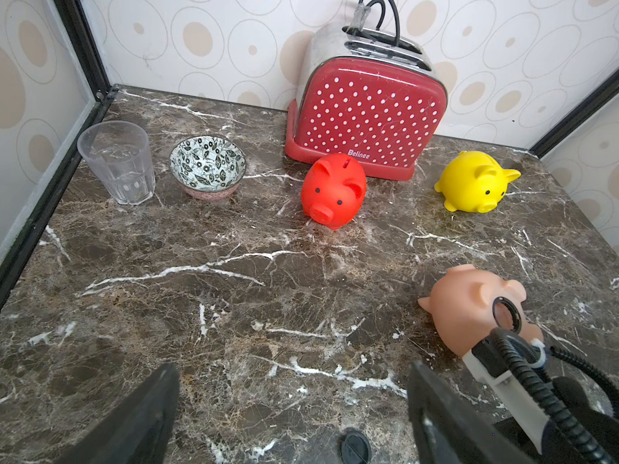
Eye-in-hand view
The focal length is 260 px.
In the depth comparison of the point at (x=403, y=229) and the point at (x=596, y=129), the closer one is the point at (x=403, y=229).
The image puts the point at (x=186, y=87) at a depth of 585 millimetres.
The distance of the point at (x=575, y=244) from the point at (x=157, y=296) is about 841 millimetres.
